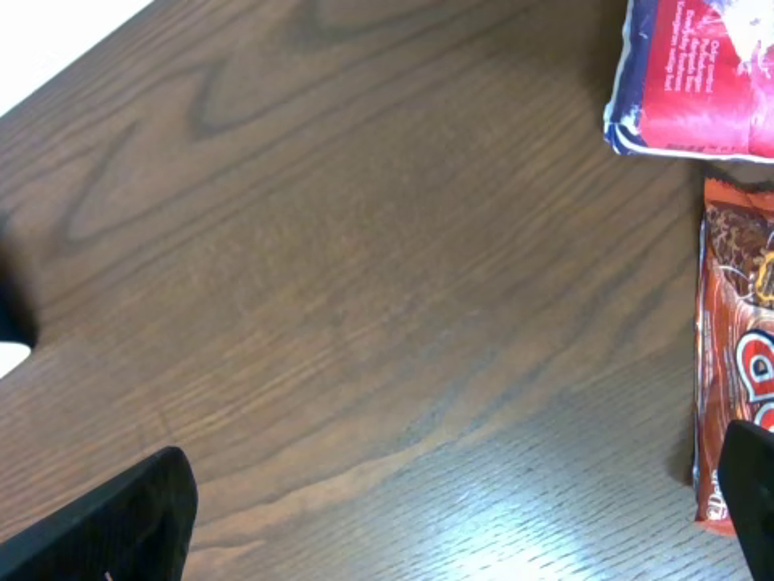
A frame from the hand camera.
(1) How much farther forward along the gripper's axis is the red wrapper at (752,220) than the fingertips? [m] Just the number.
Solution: 0.185
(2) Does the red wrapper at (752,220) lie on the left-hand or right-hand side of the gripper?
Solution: right
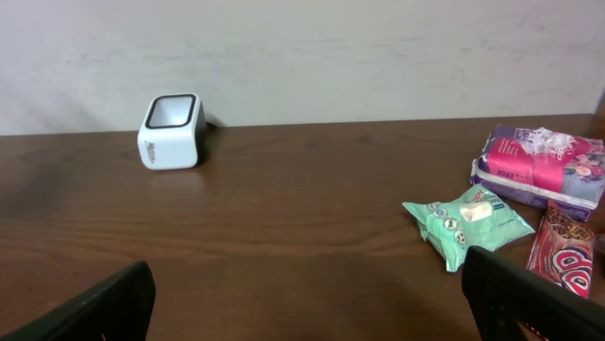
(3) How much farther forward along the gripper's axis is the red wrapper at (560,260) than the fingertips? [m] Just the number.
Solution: 0.151
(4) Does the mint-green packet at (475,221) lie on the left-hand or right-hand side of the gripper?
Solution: right
